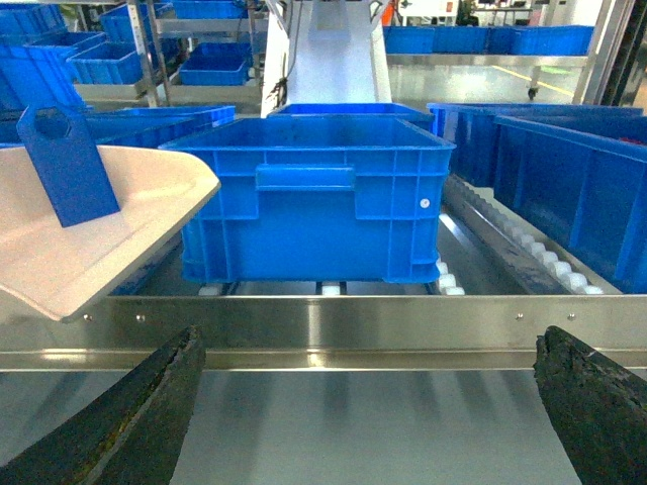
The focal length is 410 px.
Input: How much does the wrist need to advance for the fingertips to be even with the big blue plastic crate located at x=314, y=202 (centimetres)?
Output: 34.4 cm
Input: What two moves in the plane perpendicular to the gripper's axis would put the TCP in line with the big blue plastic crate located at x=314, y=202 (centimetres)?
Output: 3.3 cm left, 11.2 cm down
